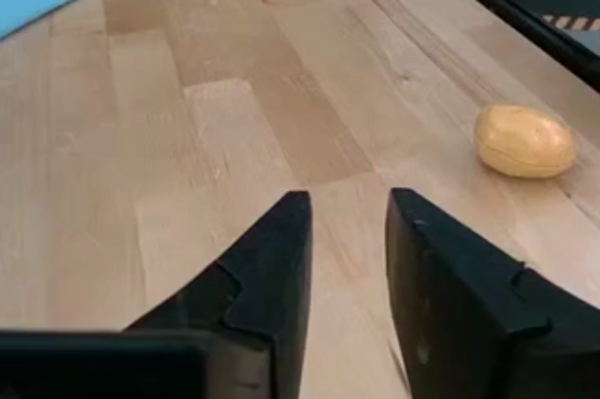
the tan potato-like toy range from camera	0.336 meters
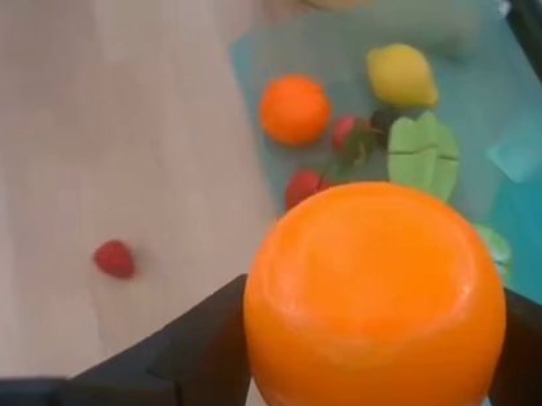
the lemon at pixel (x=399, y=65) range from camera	0.310 meters
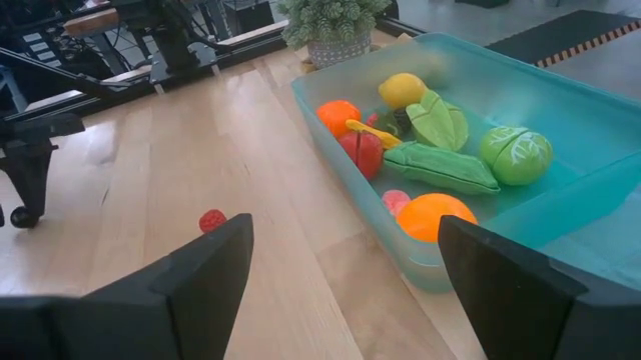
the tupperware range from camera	0.210 meters
